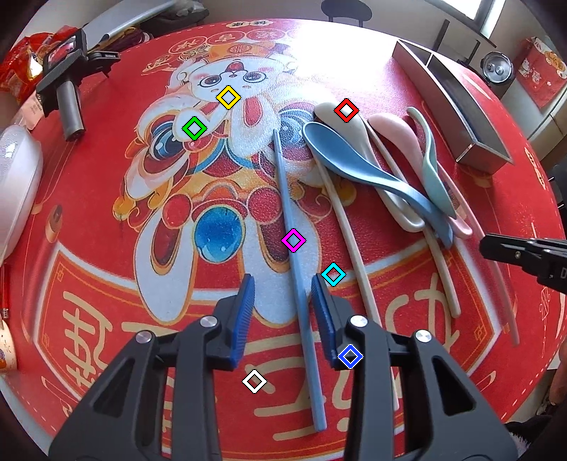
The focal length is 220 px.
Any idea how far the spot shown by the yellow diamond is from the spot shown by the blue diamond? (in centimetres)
Looks like 23.8 centimetres.
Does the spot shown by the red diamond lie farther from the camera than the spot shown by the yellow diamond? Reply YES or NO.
NO
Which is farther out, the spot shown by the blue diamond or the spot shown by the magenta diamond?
I think the spot shown by the magenta diamond.
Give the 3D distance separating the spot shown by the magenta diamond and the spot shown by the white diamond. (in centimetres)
Looks like 9.3 centimetres.
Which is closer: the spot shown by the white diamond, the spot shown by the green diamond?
Pretty sure it's the spot shown by the white diamond.
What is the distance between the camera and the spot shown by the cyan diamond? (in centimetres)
Depth: 13.4 centimetres.
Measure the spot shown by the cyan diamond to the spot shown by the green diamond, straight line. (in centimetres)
Somewhere around 17.3 centimetres.
